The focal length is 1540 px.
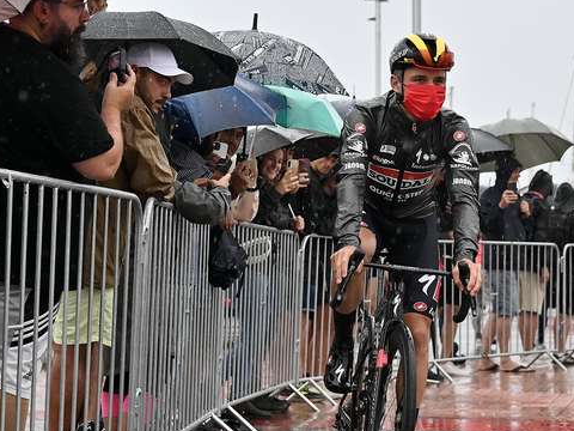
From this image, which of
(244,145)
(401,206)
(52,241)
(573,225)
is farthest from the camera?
(573,225)

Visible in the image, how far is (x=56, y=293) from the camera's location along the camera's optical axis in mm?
6248

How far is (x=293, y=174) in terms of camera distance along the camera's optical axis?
1064cm

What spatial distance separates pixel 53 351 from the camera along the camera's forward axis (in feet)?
21.4

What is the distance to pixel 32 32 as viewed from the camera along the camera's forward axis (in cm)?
652

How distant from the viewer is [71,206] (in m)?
6.10

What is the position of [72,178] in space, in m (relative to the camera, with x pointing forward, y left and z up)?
(6.48, 0.91, 0.15)

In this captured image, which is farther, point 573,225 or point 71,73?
point 573,225

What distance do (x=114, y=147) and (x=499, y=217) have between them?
36.9 feet

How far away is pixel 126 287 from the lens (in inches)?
271

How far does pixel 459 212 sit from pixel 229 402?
329 centimetres

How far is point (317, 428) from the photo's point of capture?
1067 cm

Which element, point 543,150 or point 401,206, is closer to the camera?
point 401,206

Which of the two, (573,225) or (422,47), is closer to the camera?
(422,47)

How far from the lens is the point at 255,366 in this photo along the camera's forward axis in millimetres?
10456

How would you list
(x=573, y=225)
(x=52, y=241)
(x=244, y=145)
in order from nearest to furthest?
(x=52, y=241), (x=244, y=145), (x=573, y=225)

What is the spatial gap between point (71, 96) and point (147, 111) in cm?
120

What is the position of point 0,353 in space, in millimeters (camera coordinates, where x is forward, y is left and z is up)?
(5688, 1063, -513)

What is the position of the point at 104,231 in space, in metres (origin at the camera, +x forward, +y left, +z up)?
(6.59, 0.78, -0.07)

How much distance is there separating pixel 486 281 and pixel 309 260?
4906 millimetres

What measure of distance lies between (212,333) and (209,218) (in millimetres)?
1277

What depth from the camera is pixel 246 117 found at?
364 inches

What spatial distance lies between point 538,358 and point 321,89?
5.87m
